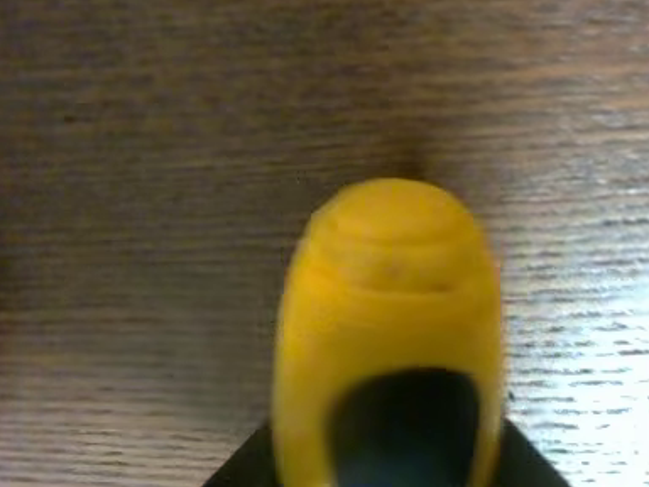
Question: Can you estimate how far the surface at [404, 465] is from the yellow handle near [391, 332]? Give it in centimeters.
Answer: 1.8 centimeters

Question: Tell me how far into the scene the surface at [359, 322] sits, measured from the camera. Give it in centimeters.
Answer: 7.1 centimeters

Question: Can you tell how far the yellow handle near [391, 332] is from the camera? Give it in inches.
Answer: 2.8 inches

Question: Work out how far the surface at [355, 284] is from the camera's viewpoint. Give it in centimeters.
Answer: 7.1 centimeters

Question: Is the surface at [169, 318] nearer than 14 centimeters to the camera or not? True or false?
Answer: true

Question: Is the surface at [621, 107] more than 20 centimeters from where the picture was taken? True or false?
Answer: false

